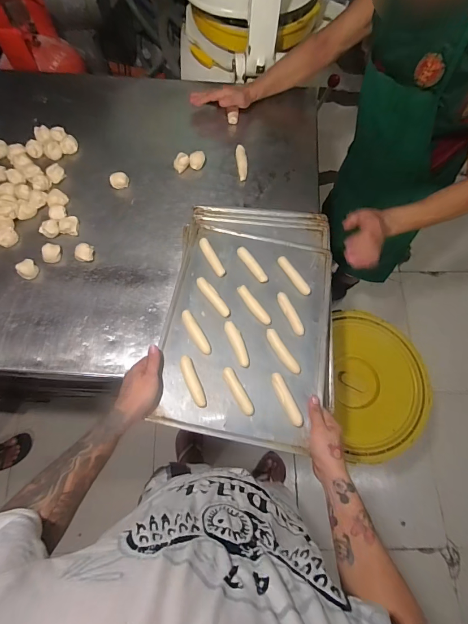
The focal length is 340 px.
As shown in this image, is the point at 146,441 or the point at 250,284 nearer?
the point at 250,284

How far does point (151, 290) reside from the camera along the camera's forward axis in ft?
2.561

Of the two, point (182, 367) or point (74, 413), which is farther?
point (74, 413)

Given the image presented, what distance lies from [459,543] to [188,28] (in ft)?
6.743

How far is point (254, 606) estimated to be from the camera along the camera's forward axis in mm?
262

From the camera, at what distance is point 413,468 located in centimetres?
148.8

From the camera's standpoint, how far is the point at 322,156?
2.006 metres

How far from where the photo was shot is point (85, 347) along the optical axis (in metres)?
0.737

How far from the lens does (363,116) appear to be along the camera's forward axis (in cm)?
83.3

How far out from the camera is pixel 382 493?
4.676 feet

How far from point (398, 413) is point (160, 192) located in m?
0.918

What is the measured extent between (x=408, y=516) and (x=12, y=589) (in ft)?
5.169

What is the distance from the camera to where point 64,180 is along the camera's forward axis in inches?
32.58

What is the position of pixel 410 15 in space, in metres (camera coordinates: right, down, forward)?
(0.307, -0.518, 0.586)

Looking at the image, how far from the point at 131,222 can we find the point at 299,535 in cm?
73.0

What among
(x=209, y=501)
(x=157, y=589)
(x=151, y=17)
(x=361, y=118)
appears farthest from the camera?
(x=151, y=17)

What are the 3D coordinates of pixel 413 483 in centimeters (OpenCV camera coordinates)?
(75.2, 71.8, 146.7)

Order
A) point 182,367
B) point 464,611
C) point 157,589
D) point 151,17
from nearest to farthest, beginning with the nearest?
point 157,589, point 182,367, point 464,611, point 151,17

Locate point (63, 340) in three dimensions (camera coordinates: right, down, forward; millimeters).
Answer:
(-384, 62, 738)

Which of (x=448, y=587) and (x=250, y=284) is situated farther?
(x=448, y=587)

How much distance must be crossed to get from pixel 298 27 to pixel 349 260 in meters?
0.741

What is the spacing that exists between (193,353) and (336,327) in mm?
579

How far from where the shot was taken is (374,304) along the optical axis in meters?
1.739
